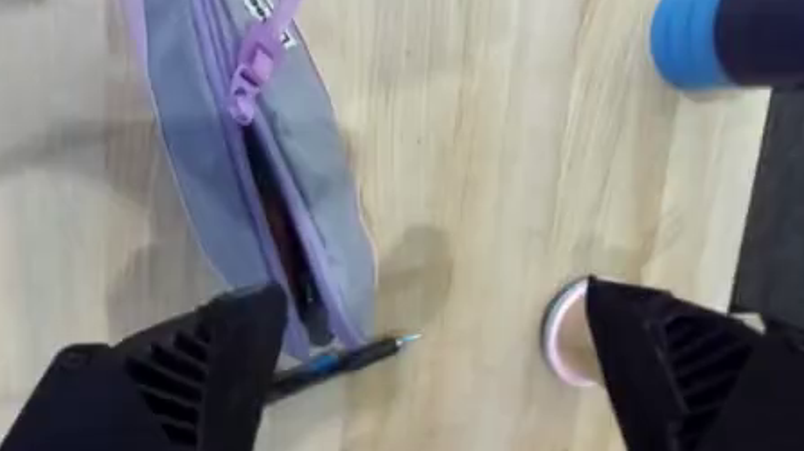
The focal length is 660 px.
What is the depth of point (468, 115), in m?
0.407
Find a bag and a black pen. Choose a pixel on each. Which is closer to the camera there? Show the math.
Bag: at (254, 146), depth ≈ 26.8 cm
Black pen: at (335, 363), depth ≈ 40.1 cm
Compare the depths: 26.8 < 40.1
Closer to the camera: bag
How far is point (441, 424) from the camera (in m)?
0.449
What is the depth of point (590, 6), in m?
0.423
